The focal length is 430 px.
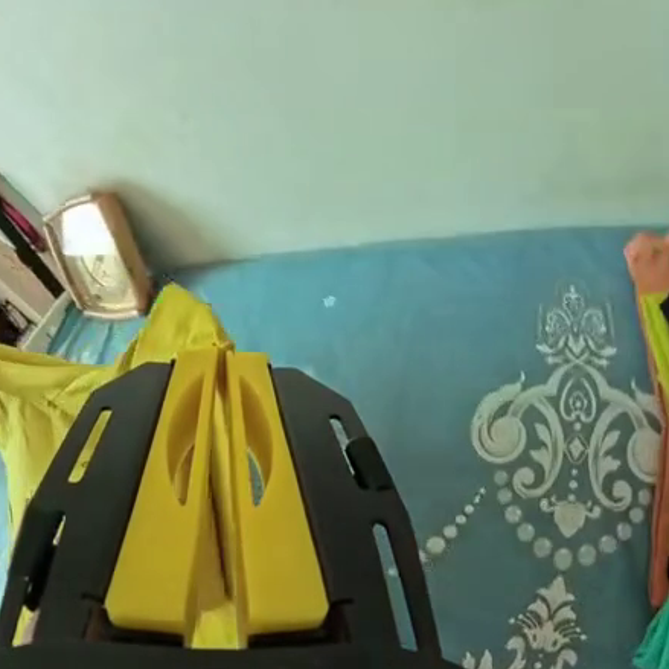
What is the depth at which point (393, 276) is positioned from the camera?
76.3 cm

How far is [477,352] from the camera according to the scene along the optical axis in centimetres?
59.6

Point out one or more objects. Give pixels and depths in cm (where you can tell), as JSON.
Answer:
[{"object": "bedspread", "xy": [425, 352], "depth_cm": 63.1}, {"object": "shirt", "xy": [52, 396]}]

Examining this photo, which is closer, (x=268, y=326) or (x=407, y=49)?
(x=407, y=49)

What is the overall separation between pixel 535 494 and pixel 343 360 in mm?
353

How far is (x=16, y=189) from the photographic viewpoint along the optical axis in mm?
1127

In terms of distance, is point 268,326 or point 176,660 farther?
point 268,326

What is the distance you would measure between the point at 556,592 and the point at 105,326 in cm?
124.7

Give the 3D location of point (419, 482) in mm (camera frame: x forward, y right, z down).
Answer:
(507, 110, 175)

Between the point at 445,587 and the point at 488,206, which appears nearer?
the point at 445,587

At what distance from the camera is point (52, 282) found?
1.342 metres

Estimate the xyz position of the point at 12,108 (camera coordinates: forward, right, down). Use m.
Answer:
(0.821, -0.796, -0.627)

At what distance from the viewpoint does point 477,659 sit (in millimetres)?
347

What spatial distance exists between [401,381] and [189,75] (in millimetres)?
636

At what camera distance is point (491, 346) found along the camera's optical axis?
1.944 feet

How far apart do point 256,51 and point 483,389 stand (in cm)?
60.7

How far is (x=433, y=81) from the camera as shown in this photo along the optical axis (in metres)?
0.579

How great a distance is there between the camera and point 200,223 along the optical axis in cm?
99.7
